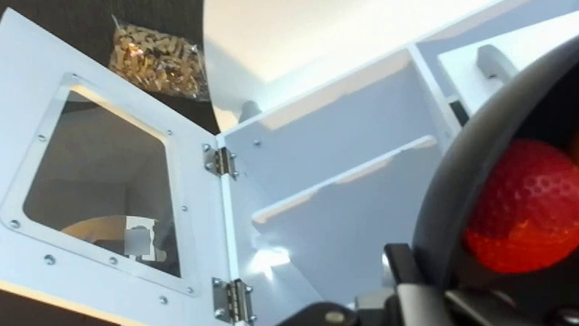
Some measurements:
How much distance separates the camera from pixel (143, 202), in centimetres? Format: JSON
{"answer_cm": 50.8}
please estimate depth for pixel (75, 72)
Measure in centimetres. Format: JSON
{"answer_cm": 54.7}
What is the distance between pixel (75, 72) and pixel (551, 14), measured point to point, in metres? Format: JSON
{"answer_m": 0.519}
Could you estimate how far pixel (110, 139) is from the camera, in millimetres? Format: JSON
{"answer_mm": 527}
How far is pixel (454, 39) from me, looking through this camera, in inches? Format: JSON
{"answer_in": 24.2}
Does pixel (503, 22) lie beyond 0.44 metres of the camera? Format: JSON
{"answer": true}
